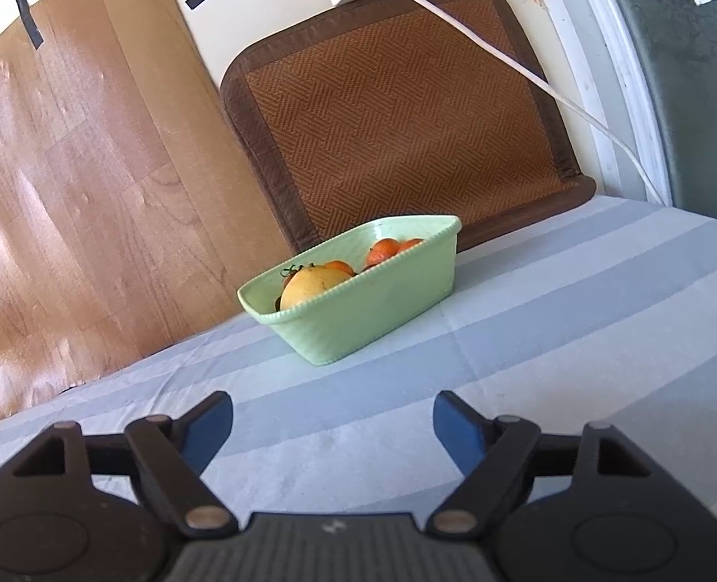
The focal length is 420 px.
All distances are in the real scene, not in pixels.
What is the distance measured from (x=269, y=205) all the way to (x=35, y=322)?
441 millimetres

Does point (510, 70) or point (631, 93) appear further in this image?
point (510, 70)

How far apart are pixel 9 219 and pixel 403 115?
1.941 feet

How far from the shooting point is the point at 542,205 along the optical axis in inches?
16.88

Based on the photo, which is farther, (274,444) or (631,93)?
(631,93)

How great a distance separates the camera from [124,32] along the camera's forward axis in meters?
0.40

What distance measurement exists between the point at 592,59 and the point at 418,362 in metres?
0.45

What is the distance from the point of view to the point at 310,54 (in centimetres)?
41.3

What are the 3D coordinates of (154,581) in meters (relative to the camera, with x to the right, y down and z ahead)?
(-0.026, 0.038, 0.040)

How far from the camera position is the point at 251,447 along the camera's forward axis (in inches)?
8.88

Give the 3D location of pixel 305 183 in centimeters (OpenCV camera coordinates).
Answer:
(-6.0, -12.5, 47.2)

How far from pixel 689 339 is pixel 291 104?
0.43 m

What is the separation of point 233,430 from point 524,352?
0.18 meters

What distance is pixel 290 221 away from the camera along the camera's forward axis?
19.28 inches

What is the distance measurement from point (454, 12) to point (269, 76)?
0.23m

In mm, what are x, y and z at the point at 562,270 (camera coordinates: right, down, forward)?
(147, -16, 278)

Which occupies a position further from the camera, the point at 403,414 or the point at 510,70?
the point at 510,70

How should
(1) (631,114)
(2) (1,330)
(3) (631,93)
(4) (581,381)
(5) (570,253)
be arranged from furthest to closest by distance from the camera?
(2) (1,330) → (1) (631,114) → (3) (631,93) → (5) (570,253) → (4) (581,381)

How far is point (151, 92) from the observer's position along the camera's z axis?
0.43 meters

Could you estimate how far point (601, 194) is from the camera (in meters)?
0.49

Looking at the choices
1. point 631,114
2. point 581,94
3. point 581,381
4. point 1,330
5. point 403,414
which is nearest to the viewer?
point 581,381

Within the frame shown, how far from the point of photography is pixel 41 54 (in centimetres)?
39.3

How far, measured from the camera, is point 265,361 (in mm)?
343
